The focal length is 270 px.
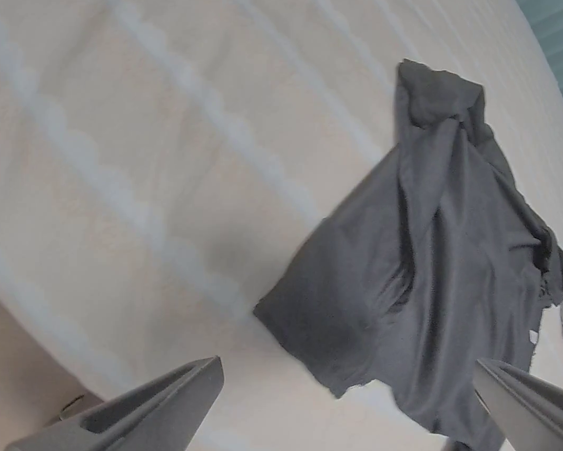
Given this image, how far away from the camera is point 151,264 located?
142mm

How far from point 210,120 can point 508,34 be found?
2.497 ft

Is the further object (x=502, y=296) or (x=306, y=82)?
(x=502, y=296)

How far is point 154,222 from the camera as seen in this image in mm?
145

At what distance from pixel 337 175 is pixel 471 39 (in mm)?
392

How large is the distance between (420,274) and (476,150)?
179 mm

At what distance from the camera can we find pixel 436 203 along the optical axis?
0.698 feet

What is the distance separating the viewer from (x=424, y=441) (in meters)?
0.196

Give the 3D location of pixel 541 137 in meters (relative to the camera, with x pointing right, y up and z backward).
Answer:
(0.567, 0.208, -0.418)

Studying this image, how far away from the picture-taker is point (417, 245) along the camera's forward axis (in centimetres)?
20.4

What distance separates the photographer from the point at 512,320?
268 mm

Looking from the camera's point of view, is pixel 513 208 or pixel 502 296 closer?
pixel 502 296

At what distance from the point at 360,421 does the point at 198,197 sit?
0.641ft

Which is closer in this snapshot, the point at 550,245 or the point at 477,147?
the point at 477,147

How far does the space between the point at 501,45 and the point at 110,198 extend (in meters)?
0.687

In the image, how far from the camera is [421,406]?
0.191 meters

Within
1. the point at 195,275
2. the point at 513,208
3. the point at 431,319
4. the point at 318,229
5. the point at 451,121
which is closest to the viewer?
the point at 195,275

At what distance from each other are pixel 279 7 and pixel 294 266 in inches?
7.84

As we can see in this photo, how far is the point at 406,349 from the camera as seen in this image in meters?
0.190

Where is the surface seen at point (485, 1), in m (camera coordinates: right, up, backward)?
(0.434, 0.531, -0.402)

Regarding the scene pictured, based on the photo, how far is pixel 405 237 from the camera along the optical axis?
205 mm

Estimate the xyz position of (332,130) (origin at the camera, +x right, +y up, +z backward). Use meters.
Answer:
(0.035, 0.070, -0.192)

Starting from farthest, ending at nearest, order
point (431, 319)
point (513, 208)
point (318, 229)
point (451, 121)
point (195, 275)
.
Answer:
point (513, 208) → point (451, 121) → point (431, 319) → point (318, 229) → point (195, 275)
